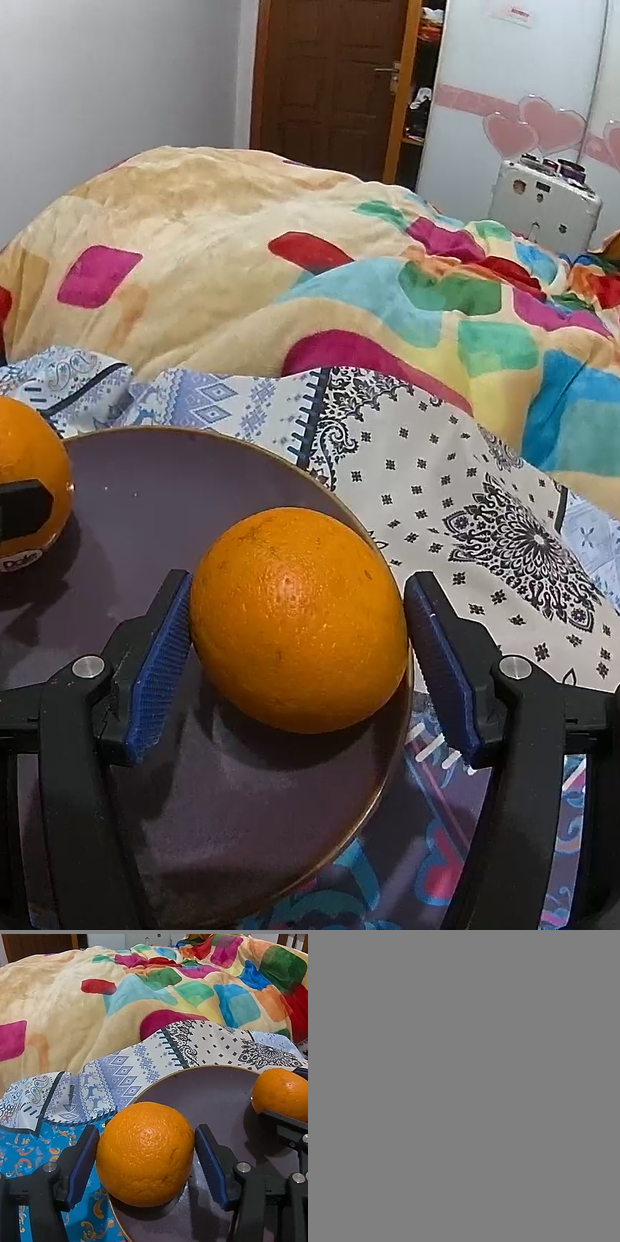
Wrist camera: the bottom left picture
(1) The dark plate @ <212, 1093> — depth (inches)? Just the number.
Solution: 7.3
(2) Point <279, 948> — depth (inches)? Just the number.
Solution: 16.4
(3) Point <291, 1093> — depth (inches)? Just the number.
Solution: 4.8
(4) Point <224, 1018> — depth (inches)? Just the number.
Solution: 15.1
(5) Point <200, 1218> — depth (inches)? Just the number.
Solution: 4.8
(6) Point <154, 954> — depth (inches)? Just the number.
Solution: 26.8
